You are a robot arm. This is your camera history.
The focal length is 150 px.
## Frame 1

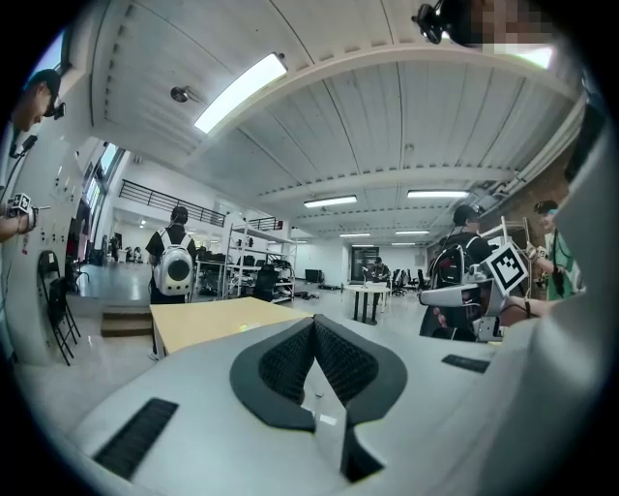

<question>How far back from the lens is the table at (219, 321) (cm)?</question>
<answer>81 cm</answer>
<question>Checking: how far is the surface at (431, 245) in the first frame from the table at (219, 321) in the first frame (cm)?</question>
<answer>778 cm</answer>
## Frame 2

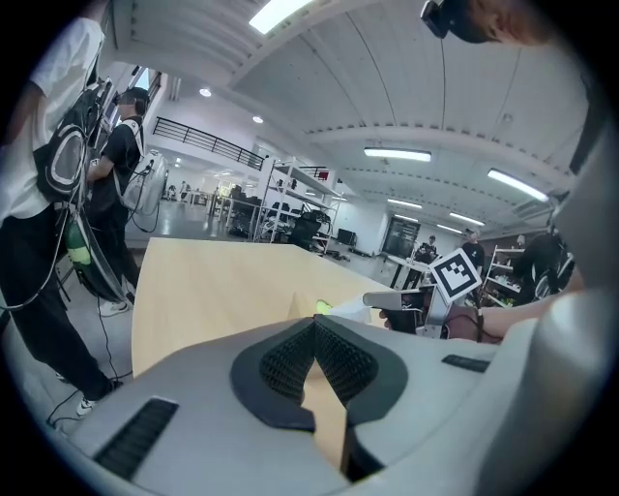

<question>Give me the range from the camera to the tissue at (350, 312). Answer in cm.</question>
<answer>24 cm</answer>
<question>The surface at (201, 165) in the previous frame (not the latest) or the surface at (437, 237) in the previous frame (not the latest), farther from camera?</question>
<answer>the surface at (437, 237) in the previous frame (not the latest)</answer>
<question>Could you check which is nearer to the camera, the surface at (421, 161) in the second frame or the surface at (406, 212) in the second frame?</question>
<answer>the surface at (421, 161) in the second frame</answer>
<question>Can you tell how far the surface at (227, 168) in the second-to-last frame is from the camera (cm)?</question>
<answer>241 cm</answer>
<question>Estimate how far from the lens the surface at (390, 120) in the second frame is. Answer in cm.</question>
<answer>167 cm</answer>
